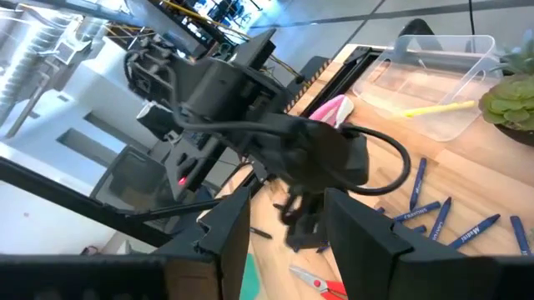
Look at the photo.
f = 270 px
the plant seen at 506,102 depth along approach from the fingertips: 20cm
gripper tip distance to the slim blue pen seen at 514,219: 33cm
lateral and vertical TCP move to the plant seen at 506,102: right 26cm and up 0cm
